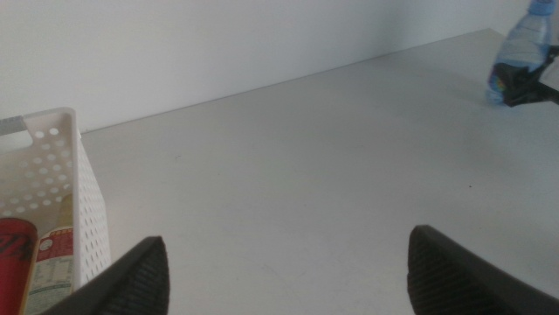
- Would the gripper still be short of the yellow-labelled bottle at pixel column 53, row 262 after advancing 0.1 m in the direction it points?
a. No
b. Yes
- b
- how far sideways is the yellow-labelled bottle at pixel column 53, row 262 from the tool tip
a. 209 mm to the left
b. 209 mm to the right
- a
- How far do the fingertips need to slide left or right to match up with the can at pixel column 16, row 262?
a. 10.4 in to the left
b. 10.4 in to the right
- a
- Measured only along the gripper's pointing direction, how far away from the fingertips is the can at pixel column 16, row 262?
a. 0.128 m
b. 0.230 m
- b
